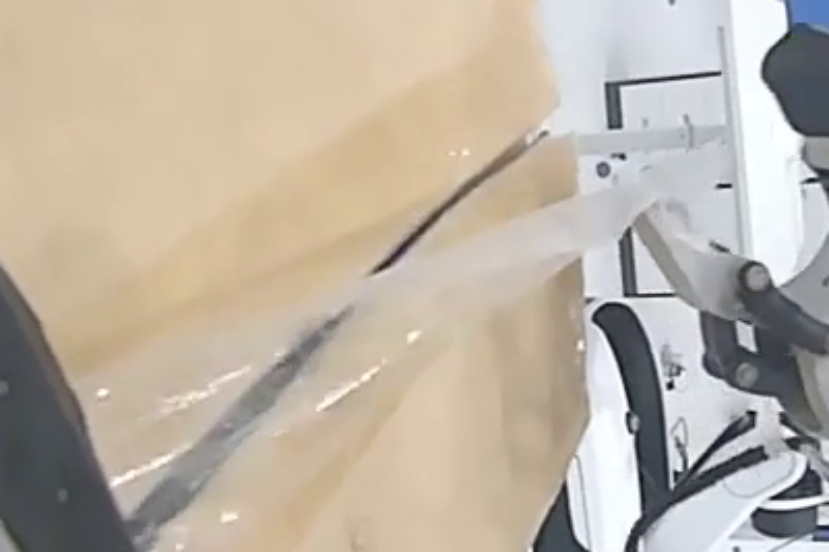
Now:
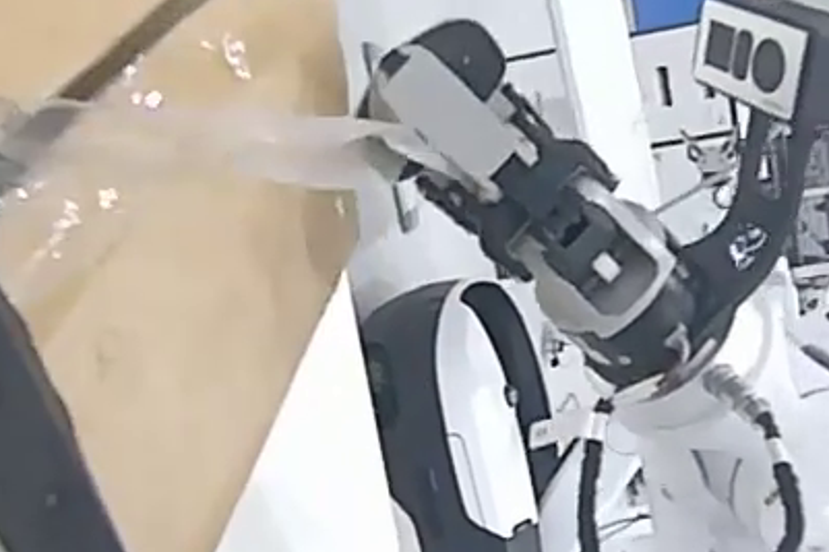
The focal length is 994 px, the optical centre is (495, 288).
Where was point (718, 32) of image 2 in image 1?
moved
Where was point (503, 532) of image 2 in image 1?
out of view
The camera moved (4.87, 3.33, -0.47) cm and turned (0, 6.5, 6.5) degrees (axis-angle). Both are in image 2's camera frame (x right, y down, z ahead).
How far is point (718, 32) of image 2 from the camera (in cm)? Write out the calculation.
Match in image 1: it moved, so can't triangulate
Depth ≈ 36.0 cm
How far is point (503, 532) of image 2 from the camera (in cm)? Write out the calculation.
Match in image 1: out of view, so can't triangulate
Depth ≈ 205.5 cm
